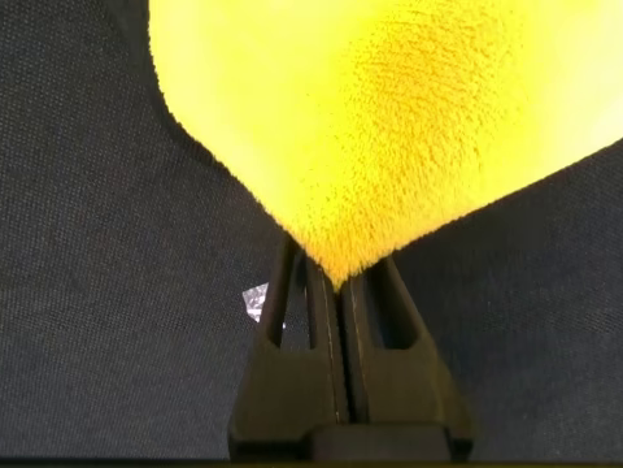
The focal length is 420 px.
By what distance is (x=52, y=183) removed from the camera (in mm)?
171

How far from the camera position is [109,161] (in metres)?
0.170

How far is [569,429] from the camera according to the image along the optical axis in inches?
9.83

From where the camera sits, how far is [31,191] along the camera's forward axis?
17.1 centimetres

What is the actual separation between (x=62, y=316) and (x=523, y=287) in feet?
0.736

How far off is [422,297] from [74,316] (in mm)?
168

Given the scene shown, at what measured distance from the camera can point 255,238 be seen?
18.9cm

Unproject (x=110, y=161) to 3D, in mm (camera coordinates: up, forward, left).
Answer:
(30, 170, 84)

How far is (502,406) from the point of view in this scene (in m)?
0.238

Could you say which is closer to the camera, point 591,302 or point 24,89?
point 24,89

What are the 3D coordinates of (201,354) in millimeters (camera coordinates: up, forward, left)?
(-60, 207, 55)

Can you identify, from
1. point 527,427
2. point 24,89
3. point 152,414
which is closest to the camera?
point 24,89

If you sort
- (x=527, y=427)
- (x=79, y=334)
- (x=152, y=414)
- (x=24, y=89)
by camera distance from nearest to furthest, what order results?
1. (x=24, y=89)
2. (x=79, y=334)
3. (x=152, y=414)
4. (x=527, y=427)

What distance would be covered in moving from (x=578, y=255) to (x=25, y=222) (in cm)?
25.7

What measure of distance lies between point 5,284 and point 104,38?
0.119m

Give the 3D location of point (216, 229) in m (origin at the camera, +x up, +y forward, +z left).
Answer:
(0.002, 0.185, 0.043)

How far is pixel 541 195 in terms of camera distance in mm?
197

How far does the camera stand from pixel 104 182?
17.3 cm

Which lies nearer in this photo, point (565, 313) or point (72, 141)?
point (72, 141)

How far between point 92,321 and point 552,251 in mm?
223

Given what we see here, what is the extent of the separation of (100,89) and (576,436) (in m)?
0.309

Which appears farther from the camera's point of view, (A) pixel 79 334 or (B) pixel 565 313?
(B) pixel 565 313

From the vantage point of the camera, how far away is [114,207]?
177mm
